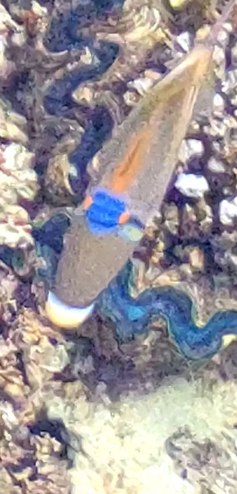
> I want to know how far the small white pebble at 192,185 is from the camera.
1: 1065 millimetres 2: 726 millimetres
2: 726 millimetres
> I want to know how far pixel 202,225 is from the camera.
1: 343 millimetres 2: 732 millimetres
2: 732 millimetres
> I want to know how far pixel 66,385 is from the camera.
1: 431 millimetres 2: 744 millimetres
2: 744 millimetres
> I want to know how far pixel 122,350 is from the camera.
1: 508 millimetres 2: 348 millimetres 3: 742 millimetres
3: 742 millimetres
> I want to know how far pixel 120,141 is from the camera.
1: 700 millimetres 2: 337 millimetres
1: 700 millimetres
